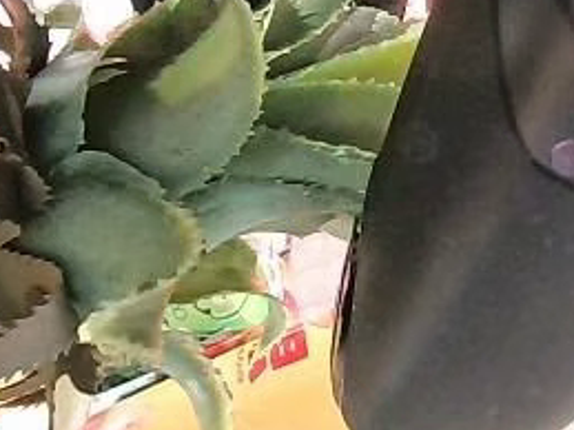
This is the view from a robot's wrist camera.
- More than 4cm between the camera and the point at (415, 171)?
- yes
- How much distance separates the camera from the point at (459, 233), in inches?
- 2.6in
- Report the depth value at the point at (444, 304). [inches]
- 2.8in
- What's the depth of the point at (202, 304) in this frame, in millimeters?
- 122mm
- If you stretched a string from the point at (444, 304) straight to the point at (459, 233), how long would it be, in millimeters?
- 11mm
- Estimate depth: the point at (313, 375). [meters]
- 0.264m
